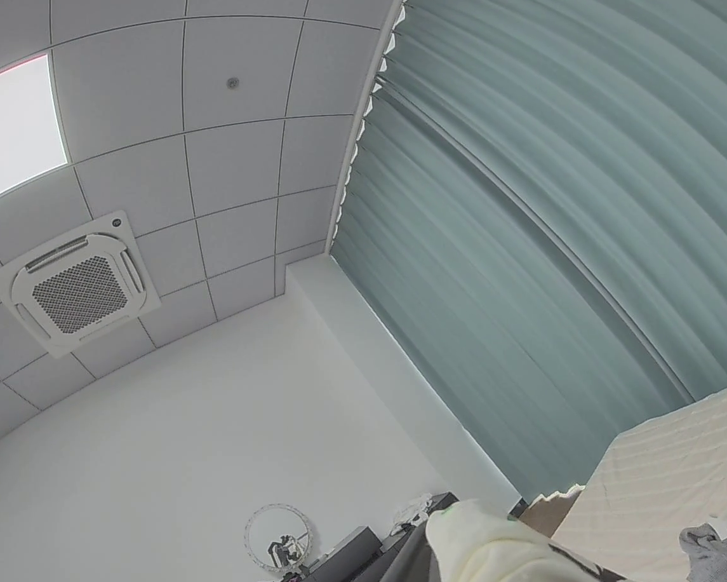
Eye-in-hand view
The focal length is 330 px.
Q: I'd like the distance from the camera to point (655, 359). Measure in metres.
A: Somewhere near 1.065 metres.
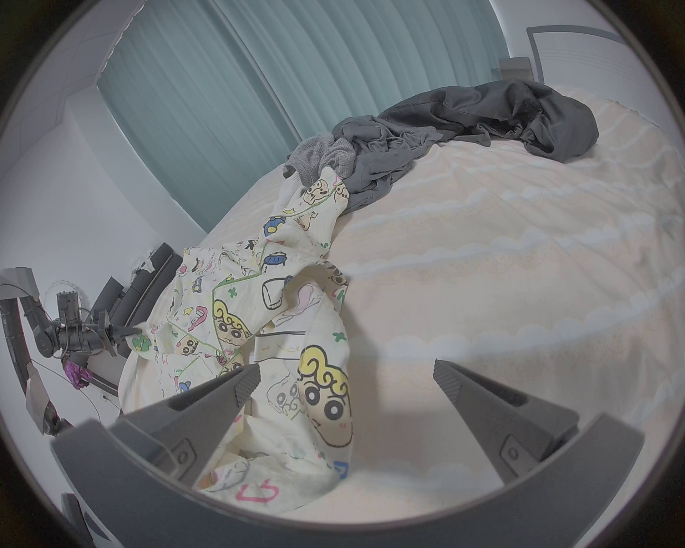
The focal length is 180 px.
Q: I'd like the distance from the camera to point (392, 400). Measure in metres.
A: Somewhere near 0.094 metres.
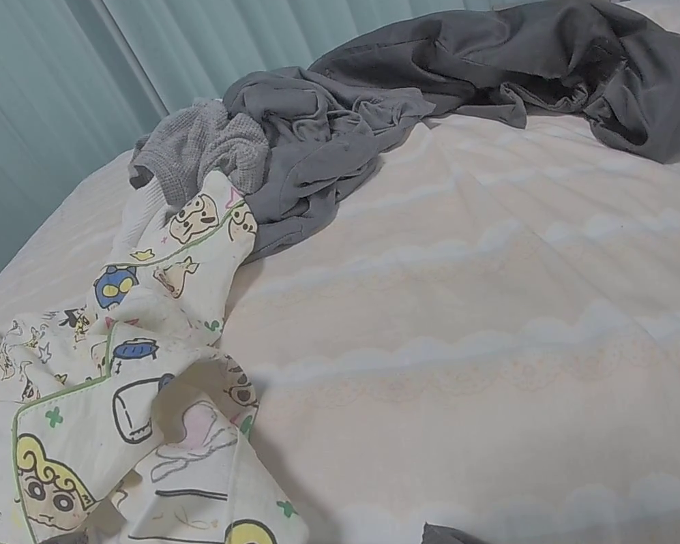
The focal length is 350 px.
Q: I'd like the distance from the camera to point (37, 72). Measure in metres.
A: Somewhere near 1.038 metres.
